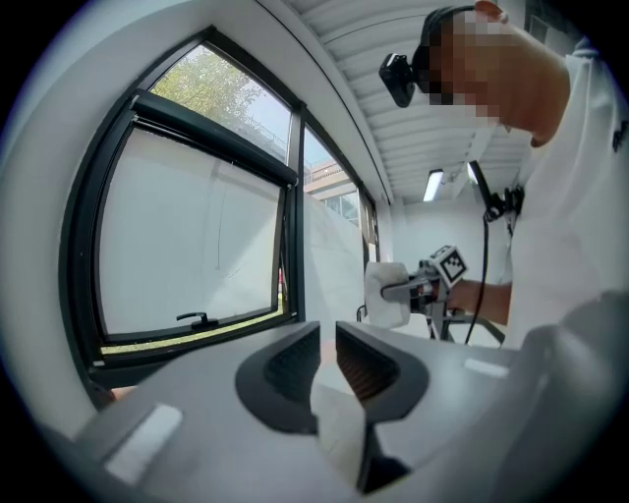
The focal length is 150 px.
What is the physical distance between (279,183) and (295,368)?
2.746 feet

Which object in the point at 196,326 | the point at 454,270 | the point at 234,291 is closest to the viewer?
the point at 454,270

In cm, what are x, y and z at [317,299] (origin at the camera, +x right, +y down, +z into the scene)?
(-0.6, 34.4, 96.7)

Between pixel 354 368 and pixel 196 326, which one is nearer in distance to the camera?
pixel 354 368

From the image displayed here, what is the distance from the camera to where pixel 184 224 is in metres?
0.42

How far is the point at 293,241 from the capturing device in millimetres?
756

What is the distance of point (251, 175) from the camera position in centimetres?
64.7

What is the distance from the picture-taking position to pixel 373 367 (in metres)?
0.06

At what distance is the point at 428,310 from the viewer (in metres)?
0.28

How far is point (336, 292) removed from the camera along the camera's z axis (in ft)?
3.88

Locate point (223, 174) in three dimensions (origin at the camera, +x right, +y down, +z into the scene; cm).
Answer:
(-41.0, -31.9, 53.4)

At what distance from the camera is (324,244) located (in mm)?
1107

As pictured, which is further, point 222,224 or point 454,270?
point 222,224

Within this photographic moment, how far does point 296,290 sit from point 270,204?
0.46m

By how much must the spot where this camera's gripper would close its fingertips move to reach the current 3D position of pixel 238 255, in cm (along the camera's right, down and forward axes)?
(-35.6, -2.1, 48.3)

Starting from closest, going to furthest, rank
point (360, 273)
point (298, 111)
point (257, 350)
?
point (257, 350), point (298, 111), point (360, 273)

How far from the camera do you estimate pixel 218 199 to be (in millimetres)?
523

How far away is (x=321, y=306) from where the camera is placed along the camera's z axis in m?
0.99

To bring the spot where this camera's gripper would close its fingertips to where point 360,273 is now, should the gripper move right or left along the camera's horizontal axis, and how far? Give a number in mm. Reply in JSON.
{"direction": "right", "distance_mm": 467}

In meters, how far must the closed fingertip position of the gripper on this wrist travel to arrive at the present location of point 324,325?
1.01

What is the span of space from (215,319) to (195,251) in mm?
275

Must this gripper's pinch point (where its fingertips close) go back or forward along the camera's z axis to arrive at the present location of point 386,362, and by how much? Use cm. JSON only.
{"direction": "back", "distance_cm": 5.6}

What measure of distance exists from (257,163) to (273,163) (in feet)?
0.26

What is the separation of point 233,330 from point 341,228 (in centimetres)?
117.5

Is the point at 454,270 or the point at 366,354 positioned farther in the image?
the point at 454,270

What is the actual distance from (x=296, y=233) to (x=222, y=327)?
0.54 metres

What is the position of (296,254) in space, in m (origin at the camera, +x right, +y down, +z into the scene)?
(-0.114, 0.033, 0.738)
